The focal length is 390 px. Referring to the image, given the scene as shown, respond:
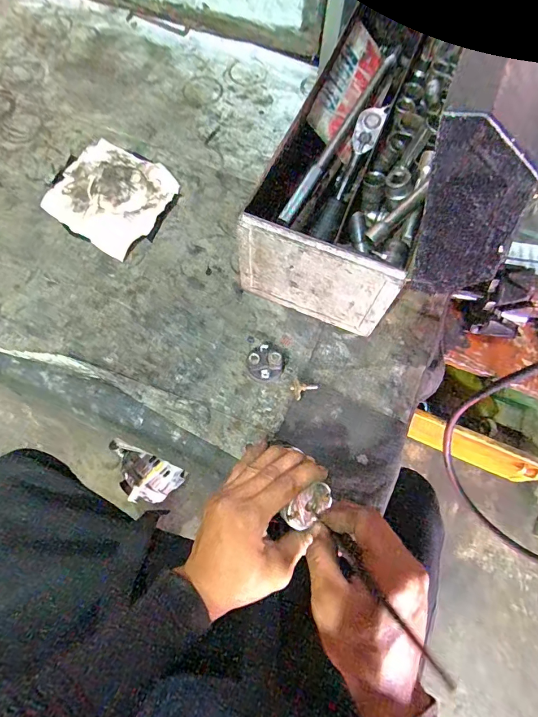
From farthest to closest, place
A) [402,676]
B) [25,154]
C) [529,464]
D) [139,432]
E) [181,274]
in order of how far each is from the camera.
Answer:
[529,464] → [25,154] → [181,274] → [139,432] → [402,676]

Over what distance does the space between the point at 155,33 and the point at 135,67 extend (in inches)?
3.84

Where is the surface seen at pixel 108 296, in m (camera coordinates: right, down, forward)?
(-0.220, -0.086, 0.539)

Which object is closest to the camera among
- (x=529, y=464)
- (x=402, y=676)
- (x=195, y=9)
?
(x=402, y=676)

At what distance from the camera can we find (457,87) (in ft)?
1.82

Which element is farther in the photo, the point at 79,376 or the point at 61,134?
the point at 61,134

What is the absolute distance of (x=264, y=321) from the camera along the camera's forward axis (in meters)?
0.53

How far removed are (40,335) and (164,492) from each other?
1.644 ft

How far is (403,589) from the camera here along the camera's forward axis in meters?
0.26

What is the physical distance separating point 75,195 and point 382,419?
549 mm

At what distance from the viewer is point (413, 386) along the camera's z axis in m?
0.50

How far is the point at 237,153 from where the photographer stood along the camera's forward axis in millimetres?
638

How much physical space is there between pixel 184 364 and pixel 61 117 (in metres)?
0.49

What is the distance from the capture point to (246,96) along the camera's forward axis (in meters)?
0.69

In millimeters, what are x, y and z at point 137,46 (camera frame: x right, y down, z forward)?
(-242, -573, 722)

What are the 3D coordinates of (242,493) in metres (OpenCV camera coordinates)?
(-0.023, 0.119, 0.348)

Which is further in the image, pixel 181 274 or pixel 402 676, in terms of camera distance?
pixel 181 274

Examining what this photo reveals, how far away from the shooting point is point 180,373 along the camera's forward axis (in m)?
0.50

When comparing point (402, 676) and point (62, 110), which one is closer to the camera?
point (402, 676)

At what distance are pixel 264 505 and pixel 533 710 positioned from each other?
39.09 inches

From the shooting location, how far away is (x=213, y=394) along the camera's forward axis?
0.49m

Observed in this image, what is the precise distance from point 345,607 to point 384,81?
65.2 centimetres

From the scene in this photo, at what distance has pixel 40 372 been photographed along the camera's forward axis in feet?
1.64
